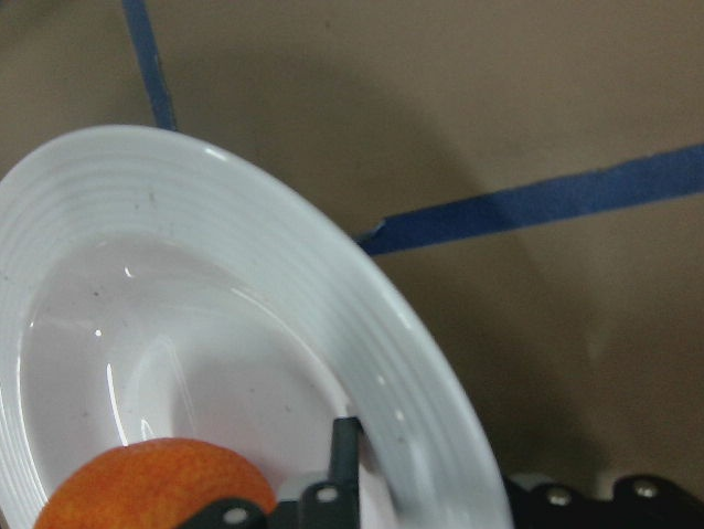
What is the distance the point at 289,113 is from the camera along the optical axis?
14.7 centimetres

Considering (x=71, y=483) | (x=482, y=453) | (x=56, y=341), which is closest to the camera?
(x=482, y=453)

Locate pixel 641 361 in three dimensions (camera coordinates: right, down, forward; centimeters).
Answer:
(6.7, 2.2, 11.6)

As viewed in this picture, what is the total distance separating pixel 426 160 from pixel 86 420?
0.172m

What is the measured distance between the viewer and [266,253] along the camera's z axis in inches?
4.85

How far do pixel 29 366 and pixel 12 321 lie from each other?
19 mm

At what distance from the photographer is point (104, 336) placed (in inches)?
7.47

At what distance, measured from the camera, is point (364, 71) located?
13.3cm

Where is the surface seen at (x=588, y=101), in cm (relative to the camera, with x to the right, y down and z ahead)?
(5.1, -3.5, 11.0)

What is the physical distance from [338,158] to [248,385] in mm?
81

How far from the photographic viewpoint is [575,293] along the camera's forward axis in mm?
120

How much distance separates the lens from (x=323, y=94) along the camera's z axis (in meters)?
0.140

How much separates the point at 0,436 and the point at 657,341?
24.2 cm

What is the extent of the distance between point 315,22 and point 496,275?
3.24 inches

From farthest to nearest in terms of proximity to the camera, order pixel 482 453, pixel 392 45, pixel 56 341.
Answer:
1. pixel 56 341
2. pixel 392 45
3. pixel 482 453

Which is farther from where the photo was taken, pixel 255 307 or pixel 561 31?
pixel 255 307

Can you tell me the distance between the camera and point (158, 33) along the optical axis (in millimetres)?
164

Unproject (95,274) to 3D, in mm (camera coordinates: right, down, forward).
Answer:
(-86, 3, 171)

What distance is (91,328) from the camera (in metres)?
0.188

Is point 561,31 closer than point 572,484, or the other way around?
point 561,31

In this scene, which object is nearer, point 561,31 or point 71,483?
point 561,31

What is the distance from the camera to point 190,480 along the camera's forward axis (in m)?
0.144

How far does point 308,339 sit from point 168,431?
0.102m
